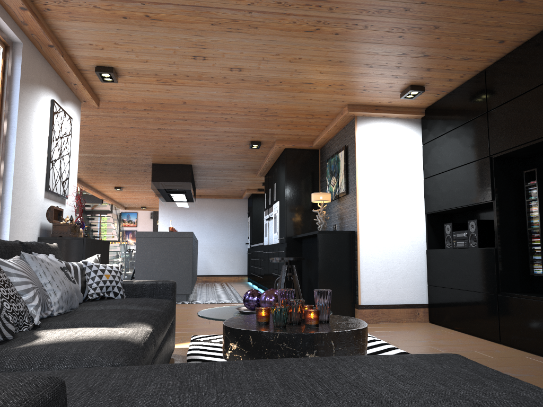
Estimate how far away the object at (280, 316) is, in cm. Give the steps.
Edges: (278, 305), (278, 328)
True size ≈ 11.0 cm
Apparent size = 328 − 305 = 23 px
Focal length ≈ 470 px
Depth = focal length × true size ÷ apparent size = 470 × 11.0 ÷ 23 = 224.8 cm
